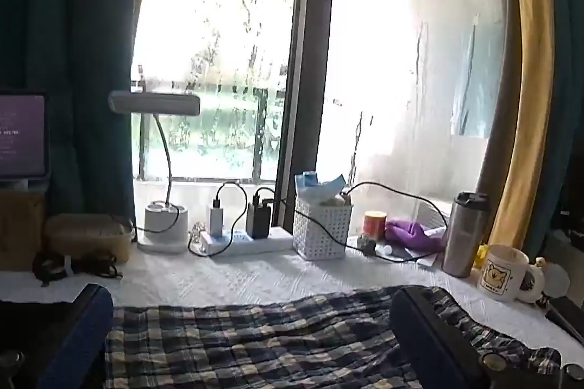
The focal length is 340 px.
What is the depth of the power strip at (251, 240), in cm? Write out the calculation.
Actual size ~ 19.5 cm
Edges: (201, 244), (292, 238)
Apparent size = sqrt((292 - 201)**2 + (244 - 238)**2) = 91 px
Distance = focal length * actual size / apparent size = 340 * 19.5 / 91 = 72.9 cm
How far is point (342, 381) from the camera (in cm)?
32.2
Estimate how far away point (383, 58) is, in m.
0.75
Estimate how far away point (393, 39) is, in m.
0.74
